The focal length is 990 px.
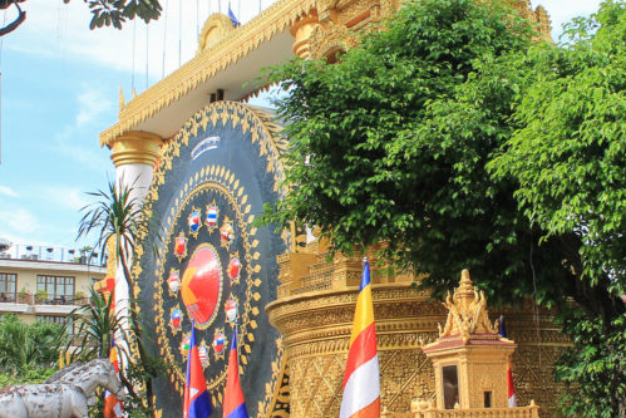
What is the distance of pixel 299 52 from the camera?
1828 centimetres

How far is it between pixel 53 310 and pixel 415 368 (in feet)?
134

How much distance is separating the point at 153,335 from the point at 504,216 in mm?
11392

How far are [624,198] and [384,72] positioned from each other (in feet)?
14.6

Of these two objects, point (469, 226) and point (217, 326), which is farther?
point (217, 326)

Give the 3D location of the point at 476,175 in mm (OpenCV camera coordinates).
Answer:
(1941, -405, 11656)

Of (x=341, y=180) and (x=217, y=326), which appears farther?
(x=217, y=326)

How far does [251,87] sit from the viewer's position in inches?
919

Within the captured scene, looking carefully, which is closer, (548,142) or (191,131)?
(548,142)

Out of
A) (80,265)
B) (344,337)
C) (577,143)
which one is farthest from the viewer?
(80,265)

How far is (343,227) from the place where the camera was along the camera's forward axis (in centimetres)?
1269

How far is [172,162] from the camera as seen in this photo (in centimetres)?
2139

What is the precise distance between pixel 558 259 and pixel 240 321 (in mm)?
7411

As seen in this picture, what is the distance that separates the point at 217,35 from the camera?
24.4 m

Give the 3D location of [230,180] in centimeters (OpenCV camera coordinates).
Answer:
(-154, -54, 1889)

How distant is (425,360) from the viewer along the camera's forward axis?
13848 mm

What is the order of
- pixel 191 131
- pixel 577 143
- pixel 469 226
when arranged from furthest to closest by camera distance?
pixel 191 131, pixel 469 226, pixel 577 143

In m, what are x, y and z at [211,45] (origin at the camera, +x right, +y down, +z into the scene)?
(-2.34, -3.79, 23.46)

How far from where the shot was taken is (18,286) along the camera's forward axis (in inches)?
2110

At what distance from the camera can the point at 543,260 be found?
12.4 m

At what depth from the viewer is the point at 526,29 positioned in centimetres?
1381

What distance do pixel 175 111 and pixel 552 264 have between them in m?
14.8

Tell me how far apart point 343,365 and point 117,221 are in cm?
698
